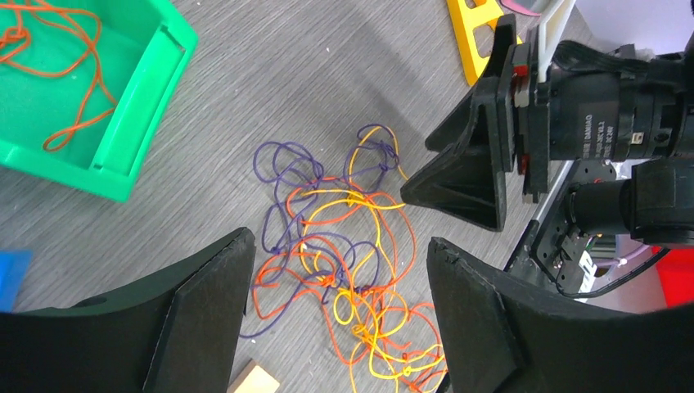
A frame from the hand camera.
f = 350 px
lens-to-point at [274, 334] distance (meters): 0.27
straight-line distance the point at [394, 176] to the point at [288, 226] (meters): 0.11
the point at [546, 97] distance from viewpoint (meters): 0.18
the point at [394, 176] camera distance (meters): 0.33
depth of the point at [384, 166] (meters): 0.33
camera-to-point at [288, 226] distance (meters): 0.28
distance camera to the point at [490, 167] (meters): 0.21
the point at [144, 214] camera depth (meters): 0.24
